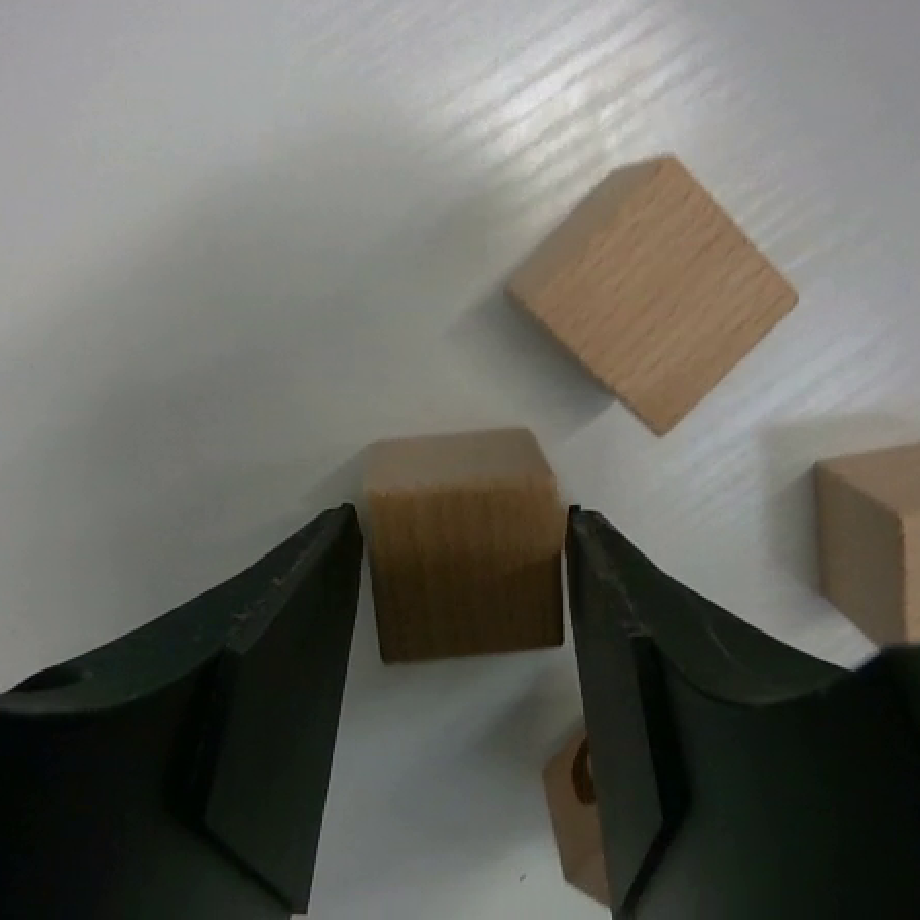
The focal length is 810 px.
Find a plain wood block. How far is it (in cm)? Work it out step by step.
Location: (647, 284)
Opposite edges: (579, 363), (726, 216)
Size in pixels = √((726 - 579)² + (363 - 216)²) = 208 px
Physical size ≈ 2.9 cm
Depth = focal length × physical size / size in pixels = 810 × 2.9 / 208 = 11.3 cm
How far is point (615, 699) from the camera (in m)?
0.09
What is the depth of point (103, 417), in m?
0.14
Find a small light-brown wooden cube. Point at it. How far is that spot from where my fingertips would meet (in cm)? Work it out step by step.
Where the fingertips would meet: pixel (457, 528), depth ≈ 14.9 cm
Small light-brown wooden cube: pixel (467, 514), depth ≈ 12.4 cm
Forward = object depth - fingertip depth = 12.4 - 14.9 = -2.5 cm
Right of the fingertips ≈ 0.3 cm
Down from the fingertips ≈ -0.5 cm
Total distance = √(forward² + right² + down²) = √((-2.5)² + 0.3² + (-0.5)²) = 2.6 cm
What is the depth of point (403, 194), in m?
0.14
